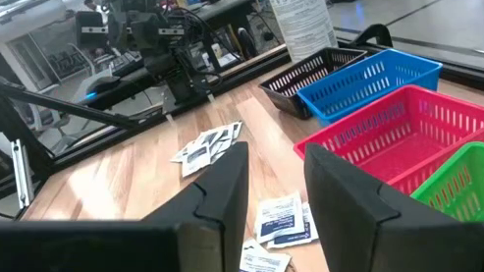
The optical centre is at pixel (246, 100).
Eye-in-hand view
### Find the displacement vector from the gripper fingertips to the white packet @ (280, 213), in millimeters, with components along the camera axes, x right, y down, z forward.
(24, 100, 221)

